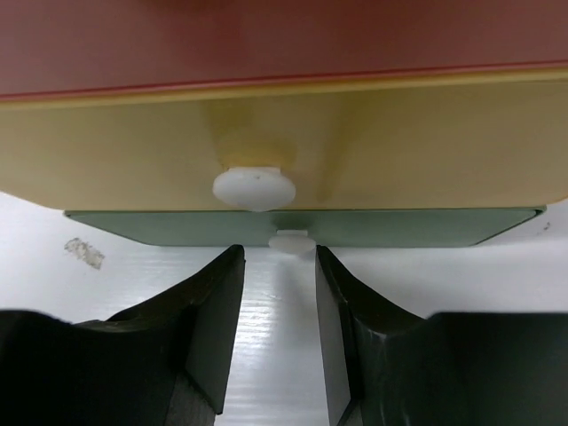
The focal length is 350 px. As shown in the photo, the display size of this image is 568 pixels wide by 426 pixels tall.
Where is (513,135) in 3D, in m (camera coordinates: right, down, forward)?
(0.047, -0.016, 0.073)

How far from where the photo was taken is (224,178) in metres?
0.089

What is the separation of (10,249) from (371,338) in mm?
266

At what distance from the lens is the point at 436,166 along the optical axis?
0.290 feet

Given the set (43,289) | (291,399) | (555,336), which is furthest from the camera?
(43,289)

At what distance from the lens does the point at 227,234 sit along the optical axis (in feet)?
0.564

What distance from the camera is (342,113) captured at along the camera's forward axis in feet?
0.220

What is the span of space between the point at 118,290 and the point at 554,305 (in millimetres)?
239

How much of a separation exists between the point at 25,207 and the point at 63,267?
57mm

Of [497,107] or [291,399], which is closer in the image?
[497,107]

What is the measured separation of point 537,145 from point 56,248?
0.255m

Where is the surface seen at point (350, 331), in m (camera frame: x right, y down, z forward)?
(0.011, 0.023, 0.065)

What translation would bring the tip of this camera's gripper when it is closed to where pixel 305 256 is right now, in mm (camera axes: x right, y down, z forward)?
(14, 6, 46)

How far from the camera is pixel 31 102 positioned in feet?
0.223

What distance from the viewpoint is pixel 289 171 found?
0.310 feet

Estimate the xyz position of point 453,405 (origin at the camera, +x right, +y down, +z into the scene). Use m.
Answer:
(0.014, 0.017, 0.030)

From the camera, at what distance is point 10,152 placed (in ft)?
0.293

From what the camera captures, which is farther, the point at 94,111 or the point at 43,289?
the point at 43,289

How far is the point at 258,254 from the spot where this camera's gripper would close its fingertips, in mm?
53

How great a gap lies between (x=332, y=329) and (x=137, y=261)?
0.535 feet

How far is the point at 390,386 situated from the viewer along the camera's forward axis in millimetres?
48

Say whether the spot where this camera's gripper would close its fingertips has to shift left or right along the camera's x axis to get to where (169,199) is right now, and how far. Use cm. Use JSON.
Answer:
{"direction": "left", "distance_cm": 3.6}

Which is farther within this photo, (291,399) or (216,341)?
(291,399)

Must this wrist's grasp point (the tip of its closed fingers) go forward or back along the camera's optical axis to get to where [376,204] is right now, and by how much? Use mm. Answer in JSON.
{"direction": "back", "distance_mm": 31}

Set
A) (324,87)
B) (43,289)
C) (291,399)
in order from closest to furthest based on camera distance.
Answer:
(324,87) → (291,399) → (43,289)

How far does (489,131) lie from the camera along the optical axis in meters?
0.071

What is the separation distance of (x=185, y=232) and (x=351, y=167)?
0.106 meters
